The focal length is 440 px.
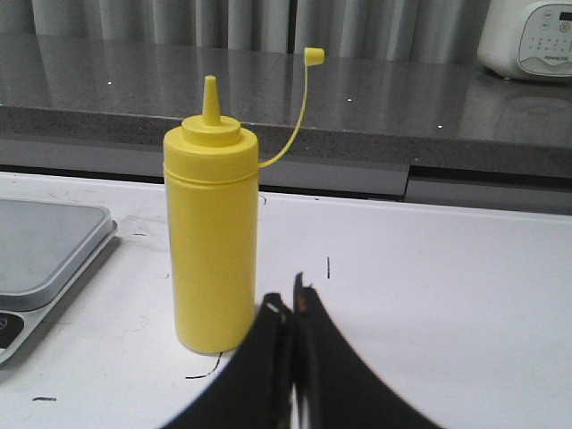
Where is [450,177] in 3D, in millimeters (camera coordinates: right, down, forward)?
(219, -35, 576)

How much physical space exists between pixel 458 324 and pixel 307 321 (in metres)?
0.330

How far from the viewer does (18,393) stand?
296 mm

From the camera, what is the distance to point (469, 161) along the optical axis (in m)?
0.542

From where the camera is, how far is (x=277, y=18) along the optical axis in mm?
1083

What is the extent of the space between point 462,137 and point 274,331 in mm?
515

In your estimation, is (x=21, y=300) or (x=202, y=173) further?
(x=21, y=300)

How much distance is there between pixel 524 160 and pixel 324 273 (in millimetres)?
294

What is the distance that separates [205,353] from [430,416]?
16.5 cm

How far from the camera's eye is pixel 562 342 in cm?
36.7

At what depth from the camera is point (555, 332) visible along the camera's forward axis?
1.234 feet

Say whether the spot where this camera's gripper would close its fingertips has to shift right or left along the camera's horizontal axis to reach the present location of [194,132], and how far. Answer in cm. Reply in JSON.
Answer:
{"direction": "left", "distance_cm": 5.7}

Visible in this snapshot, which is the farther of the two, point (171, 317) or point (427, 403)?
point (171, 317)

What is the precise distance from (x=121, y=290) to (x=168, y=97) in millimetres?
335

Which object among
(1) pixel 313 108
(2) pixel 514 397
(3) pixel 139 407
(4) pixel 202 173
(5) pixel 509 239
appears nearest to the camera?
(4) pixel 202 173

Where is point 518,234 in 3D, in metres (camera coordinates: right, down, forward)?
(0.280, 0.036, 0.527)

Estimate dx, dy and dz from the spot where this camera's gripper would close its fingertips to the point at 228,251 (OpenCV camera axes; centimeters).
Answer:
(-4.0, 0.0, 18.0)

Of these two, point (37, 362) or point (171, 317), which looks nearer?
point (37, 362)

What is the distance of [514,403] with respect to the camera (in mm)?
310

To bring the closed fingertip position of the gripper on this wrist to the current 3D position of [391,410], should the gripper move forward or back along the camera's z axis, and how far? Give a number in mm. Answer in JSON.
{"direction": "back", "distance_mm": 53}

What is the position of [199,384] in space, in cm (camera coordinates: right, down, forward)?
(-5.9, 12.7, 31.1)

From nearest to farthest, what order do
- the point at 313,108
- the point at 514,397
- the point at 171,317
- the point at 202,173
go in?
the point at 202,173, the point at 514,397, the point at 171,317, the point at 313,108

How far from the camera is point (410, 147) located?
541 millimetres

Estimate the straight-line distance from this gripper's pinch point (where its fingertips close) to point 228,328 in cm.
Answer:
22.6

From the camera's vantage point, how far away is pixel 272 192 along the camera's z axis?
0.607 m

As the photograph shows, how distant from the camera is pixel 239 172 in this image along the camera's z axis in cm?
27.6

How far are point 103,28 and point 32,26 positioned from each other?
200mm
